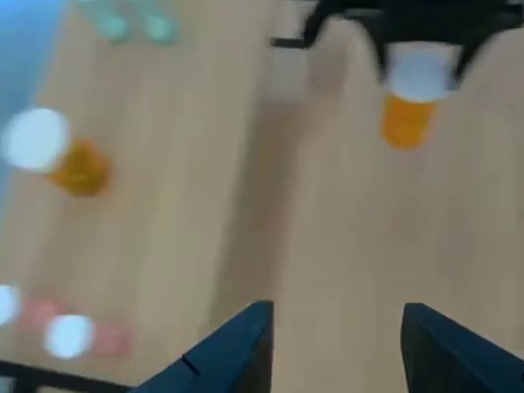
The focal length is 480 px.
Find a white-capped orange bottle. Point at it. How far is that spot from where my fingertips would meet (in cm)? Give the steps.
Where the fingertips would meet: at (340, 326), depth ~ 11.0 cm
White-capped orange bottle: at (418, 74), depth ~ 33.8 cm
Ahead = object depth - fingertip depth = 33.8 - 11.0 = 22.8 cm
Right of the fingertips ~ 7.7 cm
Down from the fingertips ~ -13.8 cm
Straight-line distance = sqrt(ahead**2 + right**2 + down**2) = sqrt(22.8**2 + 7.7**2 + (-13.8)**2) = 27.7 cm
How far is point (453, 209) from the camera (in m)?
0.493
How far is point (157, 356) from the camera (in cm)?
34.4
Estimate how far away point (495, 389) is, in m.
0.066
